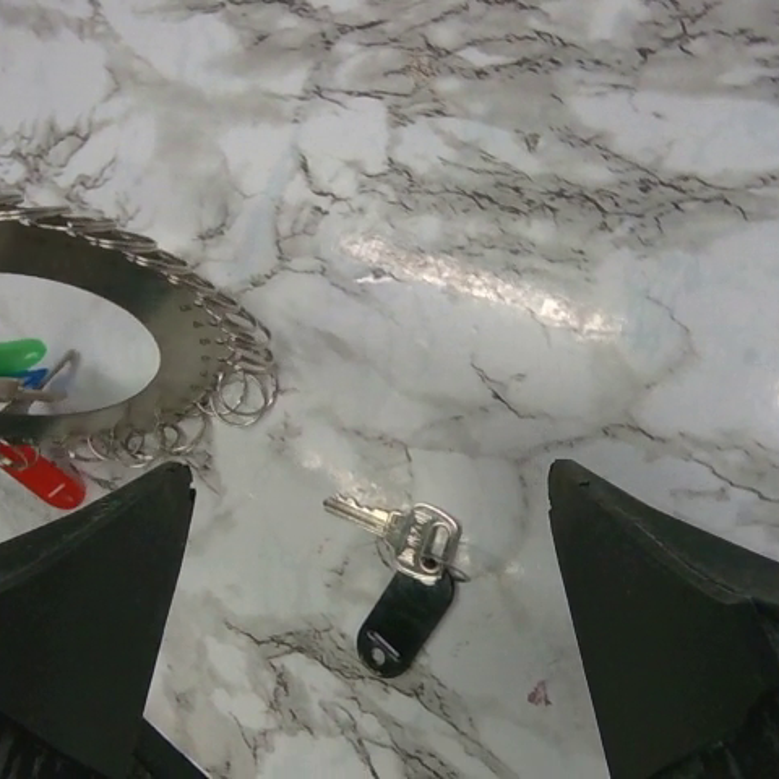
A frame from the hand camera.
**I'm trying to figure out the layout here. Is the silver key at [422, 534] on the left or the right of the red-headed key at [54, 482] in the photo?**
Right.

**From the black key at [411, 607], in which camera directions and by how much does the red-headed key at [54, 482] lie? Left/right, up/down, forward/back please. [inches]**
Left by 6.3 in; up by 1.4 in; forward by 2.5 in.

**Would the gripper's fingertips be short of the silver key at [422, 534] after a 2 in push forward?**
Nope.

